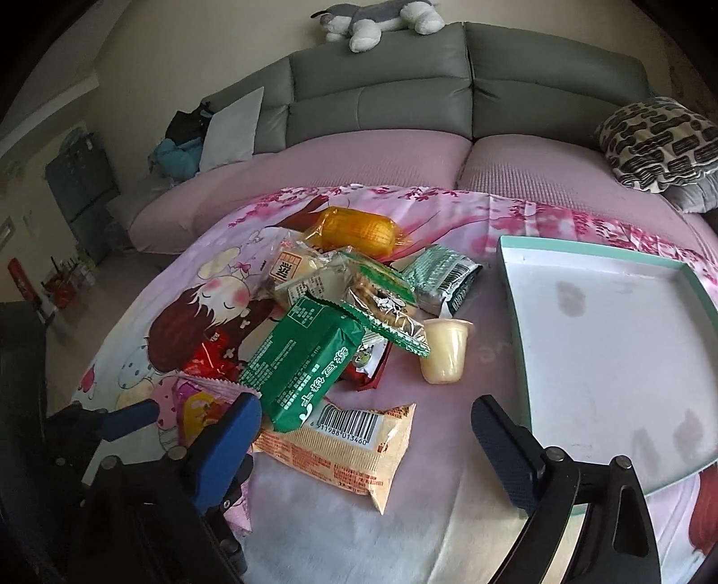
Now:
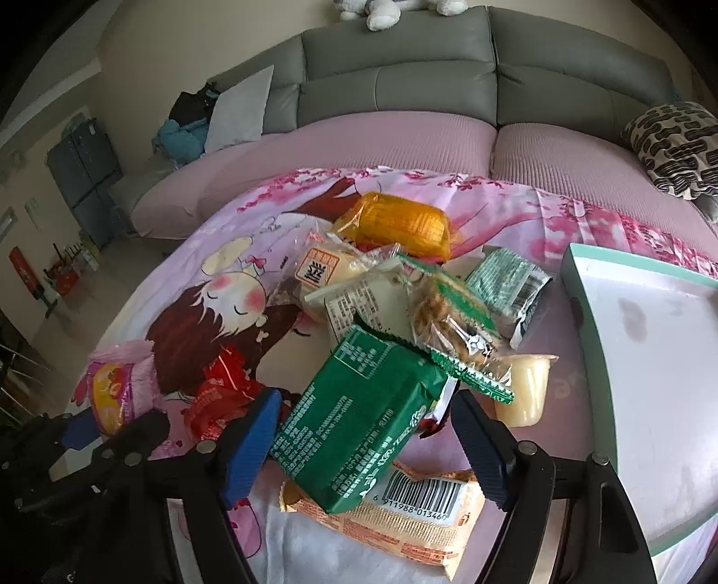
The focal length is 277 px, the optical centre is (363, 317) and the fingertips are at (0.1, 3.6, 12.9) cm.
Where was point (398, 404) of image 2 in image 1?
[324, 342]
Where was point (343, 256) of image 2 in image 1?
[304, 256]
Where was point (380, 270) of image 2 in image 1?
[331, 265]
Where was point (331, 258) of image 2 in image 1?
[296, 258]
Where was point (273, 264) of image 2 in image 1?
[256, 268]
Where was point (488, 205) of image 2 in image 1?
[441, 212]
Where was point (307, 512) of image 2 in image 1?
[267, 448]
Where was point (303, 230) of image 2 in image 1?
[279, 240]
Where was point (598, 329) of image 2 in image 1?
[514, 302]
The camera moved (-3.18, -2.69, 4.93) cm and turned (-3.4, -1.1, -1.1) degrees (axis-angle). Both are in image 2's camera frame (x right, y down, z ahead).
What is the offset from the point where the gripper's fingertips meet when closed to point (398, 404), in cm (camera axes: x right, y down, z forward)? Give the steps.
Same point in image 1: (324, 342)
Lens distortion: small
Corrected for the turn = (324, 342) rotated by (3.4, 1.1, 1.1) degrees = (329, 325)
Disparity in y = 325 − 404 = -79 px
Pixels from centre = 325 − 317 = 8 px
Depth = (focal length × move down − pixels from centre × move ahead) / disparity = (277 × (-2.69) − 8 × 4.93) / (-79) = (-745.13 − 39.44) / (-79) = -784.57 / (-79) = 9.9 cm
Right of the camera = (x − centre x) × depth / focal length = (398 − 363) × 9.9 / 277 = 1.3 cm
Down from the camera = (y − centre y) × depth / focal length = (404 − 317) × 9.9 / 277 = 3.1 cm
From the fingertips = (right, down, depth) − fingertips = (1.3, 3.1, 9.9) − (0.1, 3.6, 12.9) = (1.2, -0.5, -3.0) cm
Between the fingers? maybe
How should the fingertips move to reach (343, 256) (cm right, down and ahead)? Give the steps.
Same point in image 1: (304, 256)
Lens distortion: small
Corrected for the turn = (304, 256) rotated by (3.4, 1.1, 1.1) degrees = (310, 238)
Disparity in x = 310 − 343 = -33 px
Pixels from centre = 310 − 363 = -53 px
Depth = (focal length × move right − pixels from centre × move ahead) / disparity = (277 × (-3.18) − (-53) × 4.93) / (-33) = (-880.86 − (-261.29)) / (-33) = -619.57 / (-33) = 18.8 cm
Right of the camera = (x − centre x) × depth / focal length = (343 − 363) × 18.8 / 277 = -1.4 cm
Down from the camera = (y − centre y) × depth / focal length = (256 − 317) × 18.8 / 277 = -4.1 cm
From the fingertips = (right, down, depth) − fingertips = (-1.4, -4.1, 18.8) − (0.1, 3.6, 12.9) = (-1.5, -7.7, 5.9) cm
Between the fingers? no
